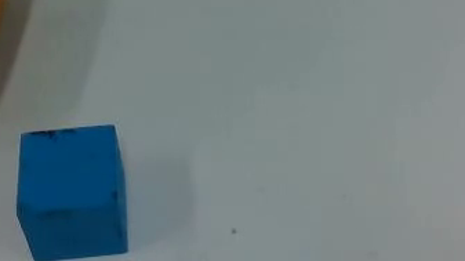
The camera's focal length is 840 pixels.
What's the actual width across the blue cube? (in inches) Leave out the unit.
2.0
Range to the blue cube? (in inches) Leave out the unit.
16.1
